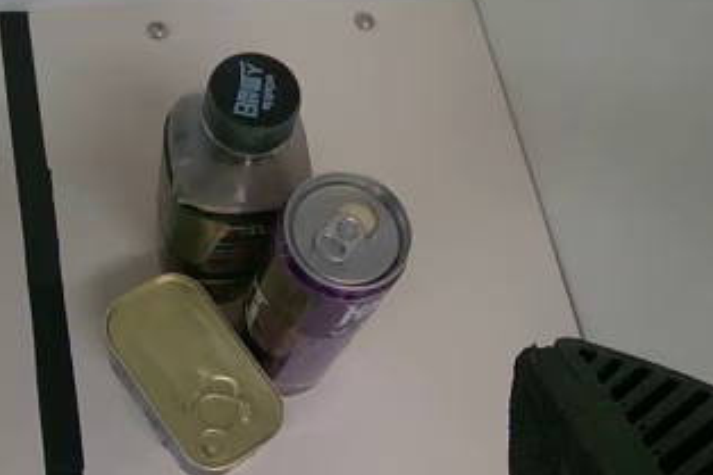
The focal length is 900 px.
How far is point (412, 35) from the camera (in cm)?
60.6
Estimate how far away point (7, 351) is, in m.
0.478
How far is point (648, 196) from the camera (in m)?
0.478
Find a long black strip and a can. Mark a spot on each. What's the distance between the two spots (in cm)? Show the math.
Long black strip: pixel (26, 119), depth ≈ 53.2 cm
Can: pixel (344, 232), depth ≈ 36.8 cm
Offset across the image ≈ 19.4 cm
Depth offset = 53.2 - 36.8 = 16.4 cm
Straight-line distance = √(offset across the image² + depth offset²) = √(19.4² + 16.4²) = 25.4 cm
